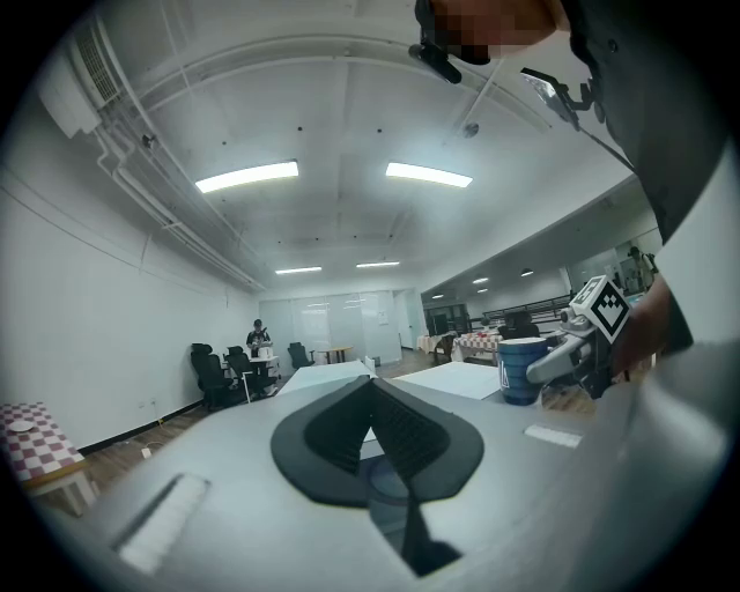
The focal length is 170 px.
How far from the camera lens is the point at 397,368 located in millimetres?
4841

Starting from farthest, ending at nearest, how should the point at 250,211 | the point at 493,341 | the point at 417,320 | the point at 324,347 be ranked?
the point at 417,320
the point at 324,347
the point at 250,211
the point at 493,341

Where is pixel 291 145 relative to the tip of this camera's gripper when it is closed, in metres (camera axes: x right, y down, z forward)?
(-1.196, -2.307, 1.913)

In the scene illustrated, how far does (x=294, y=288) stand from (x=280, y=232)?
2136 millimetres

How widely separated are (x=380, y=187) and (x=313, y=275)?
383.5 centimetres

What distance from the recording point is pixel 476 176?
287.9 centimetres

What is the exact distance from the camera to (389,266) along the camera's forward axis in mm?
6479

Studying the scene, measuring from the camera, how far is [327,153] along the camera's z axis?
231.7cm

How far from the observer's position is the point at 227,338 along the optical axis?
3.63m

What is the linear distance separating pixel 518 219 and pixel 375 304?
4.75 metres

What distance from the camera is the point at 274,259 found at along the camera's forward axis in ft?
18.00

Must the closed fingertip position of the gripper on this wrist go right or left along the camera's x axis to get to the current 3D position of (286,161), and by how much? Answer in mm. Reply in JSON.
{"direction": "left", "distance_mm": 913}

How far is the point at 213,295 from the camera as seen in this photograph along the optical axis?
10.830 ft

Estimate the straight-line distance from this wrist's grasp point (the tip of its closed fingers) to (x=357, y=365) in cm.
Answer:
210.5

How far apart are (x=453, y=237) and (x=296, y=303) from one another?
5.34m

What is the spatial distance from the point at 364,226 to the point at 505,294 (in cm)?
620.6

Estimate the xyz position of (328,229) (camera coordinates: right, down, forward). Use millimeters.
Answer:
(-1146, -1776, 4549)

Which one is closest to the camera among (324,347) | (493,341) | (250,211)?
(493,341)

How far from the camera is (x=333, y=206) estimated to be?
3669mm

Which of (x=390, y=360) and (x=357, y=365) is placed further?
(x=390, y=360)

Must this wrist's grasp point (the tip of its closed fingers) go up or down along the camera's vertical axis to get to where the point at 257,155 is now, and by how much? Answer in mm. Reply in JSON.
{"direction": "up", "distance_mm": 2218}

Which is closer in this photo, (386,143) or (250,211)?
(386,143)

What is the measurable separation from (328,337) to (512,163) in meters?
6.48

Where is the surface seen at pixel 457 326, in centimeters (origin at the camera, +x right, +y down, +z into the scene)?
(313.0, 117.8, 589.4)

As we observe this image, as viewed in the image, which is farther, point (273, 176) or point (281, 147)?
point (281, 147)

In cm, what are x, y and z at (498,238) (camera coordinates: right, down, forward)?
(267.9, -116.3, 308.9)

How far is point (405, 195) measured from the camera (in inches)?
142.27
